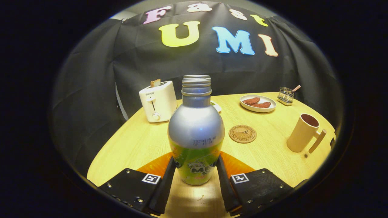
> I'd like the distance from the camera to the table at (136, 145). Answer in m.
approx. 0.28 m
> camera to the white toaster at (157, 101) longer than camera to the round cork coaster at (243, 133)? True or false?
true
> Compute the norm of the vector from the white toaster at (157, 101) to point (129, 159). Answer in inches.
approx. 10 in
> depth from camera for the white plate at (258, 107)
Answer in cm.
approx. 38 cm
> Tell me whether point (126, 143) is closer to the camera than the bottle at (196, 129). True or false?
false
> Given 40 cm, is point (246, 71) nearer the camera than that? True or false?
false
